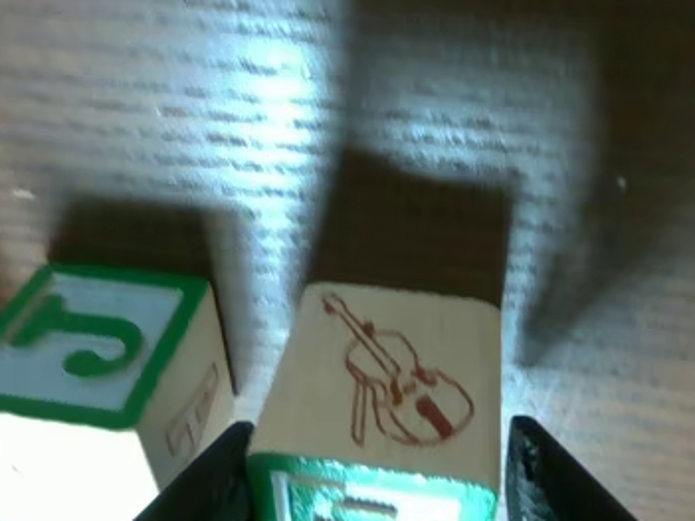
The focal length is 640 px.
<question>Given 4.6 centimeters, is the spot at (113,442) nearer the camera than that? Write 1 for yes and 0 for no.</question>
<answer>0</answer>
<question>Distance of the spot at (24,133) relative to the spot at (385,153)?</question>
<answer>5.2 centimeters</answer>
<question>Find the real distance, not the image one, between the spot at (113,442) and the spot at (250,214).</question>
<answer>3.5 centimeters</answer>
<question>camera to the spot at (24,133) distance pls</question>
<answer>9.2 centimeters</answer>
